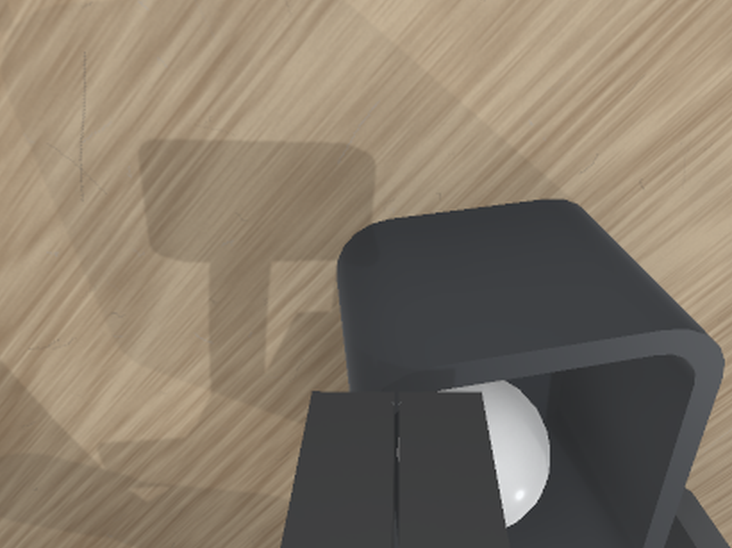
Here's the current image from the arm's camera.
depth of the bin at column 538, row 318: 4.0 inches
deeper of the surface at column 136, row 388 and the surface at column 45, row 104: the surface at column 136, row 388
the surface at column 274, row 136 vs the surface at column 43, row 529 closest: the surface at column 274, row 136
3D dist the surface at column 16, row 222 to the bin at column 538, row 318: 4.7 inches
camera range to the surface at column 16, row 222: 5.2 inches
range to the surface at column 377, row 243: 5.2 inches
